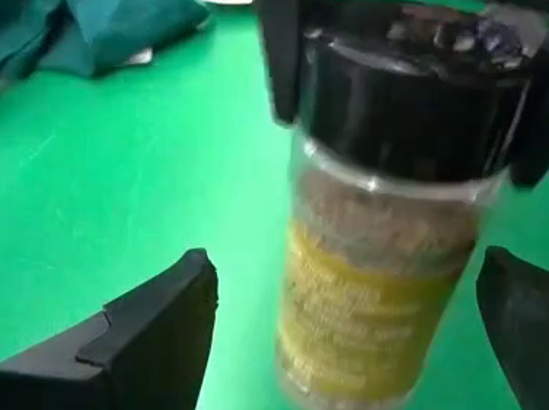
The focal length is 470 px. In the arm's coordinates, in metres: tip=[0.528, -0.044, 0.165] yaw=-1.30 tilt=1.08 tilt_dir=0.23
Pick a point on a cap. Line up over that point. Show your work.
Cap: pixel (415, 87)
Spot straight below the gripper: (346, 274)
Offset right in the picture: about 0.003 m
Offset up in the picture: about 0.000 m
Picture right, in the arm's axes = (cos(yaw), sin(yaw)) = (cos(-1.30), sin(-1.30)) = (0.267, -0.964)
Picture up, in the arm's axes = (-sin(yaw), cos(yaw)) = (0.964, 0.267)
Move = offset right * picture right + offset up * picture up = 0.003 * (0.267, -0.964) + 0.000 * (0.964, 0.267) = (0.001, -0.003) m
Goal = tip + move = (0.528, -0.044) + (0.001, -0.003) = (0.529, -0.047) m
Length of the move = sqrt(0.001^2 + (-0.003)^2) = 0.003 m
Lined up before the move (within 0.02 m)? 0.003 < 0.02, so yes
